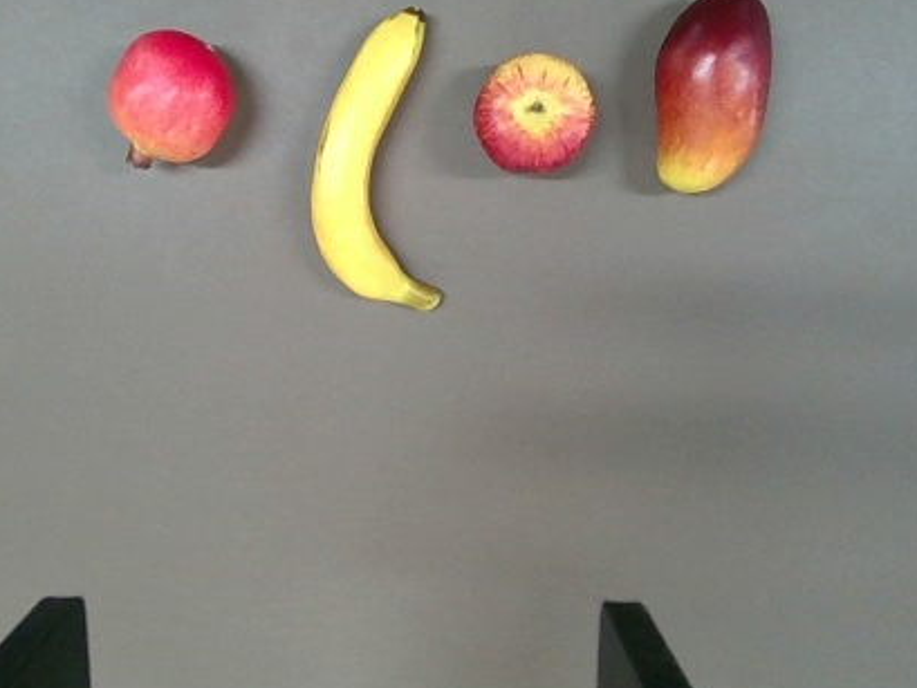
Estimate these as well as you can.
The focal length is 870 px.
Is the apple located at (536, 101) located at the right of the gripper, in this picture?
Answer: yes
Distance from the jaw tips to the banana along the approach axis? Roughly is fine.
Answer: 16in
Up or down relative to the camera picture to get the arm pointing at the apple located at (536, 101)?
Answer: up
Robot, how far forward along the gripper's pointing direction is the apple located at (536, 101) from your fingertips? Roughly is fine.
Answer: 14in
